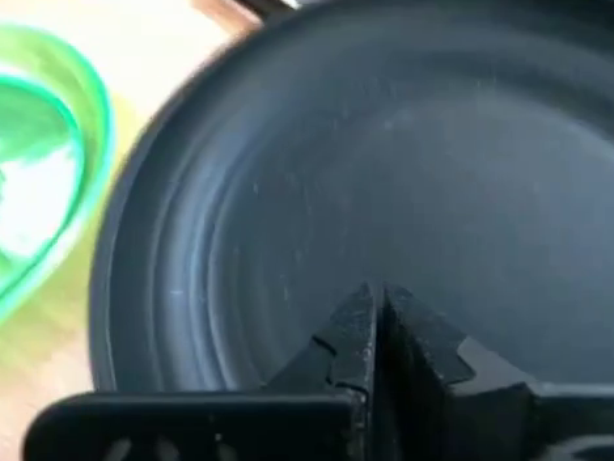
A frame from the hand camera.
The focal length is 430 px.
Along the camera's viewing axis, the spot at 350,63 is 6.2 in out.
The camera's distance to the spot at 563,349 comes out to 4.6 in.
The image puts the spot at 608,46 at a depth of 6.1 in.
